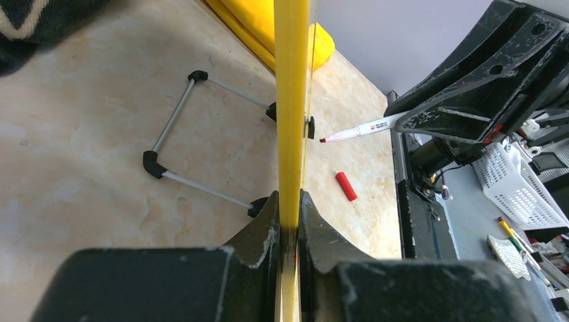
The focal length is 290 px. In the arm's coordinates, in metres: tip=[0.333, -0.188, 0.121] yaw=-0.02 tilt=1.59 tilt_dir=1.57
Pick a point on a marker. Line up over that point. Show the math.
Marker: pixel (378, 125)
Where the gripper would land: (207, 269)
Offset right in the picture ≈ 0.078 m
Offset up in the picture ≈ 0.094 m
Picture right, in the arm's axes = (cos(yaw), sin(yaw)) = (cos(-0.02), sin(-0.02)) = (1.000, -0.020)
Picture up, in the arm's axes = (-sin(yaw), cos(yaw)) = (0.020, 1.000)
Move = offset right · picture right + offset up · picture up = 0.078 · (1.000, -0.020) + 0.094 · (0.020, 1.000) = (0.080, 0.092) m
Goal = tip + move = (0.333, -0.188) + (0.080, 0.092) = (0.413, -0.096) m
Distance to move = √(0.080² + 0.092²) = 0.122 m
Already lined up (within 0.02 m)? 0.122 ≥ 0.02, so no
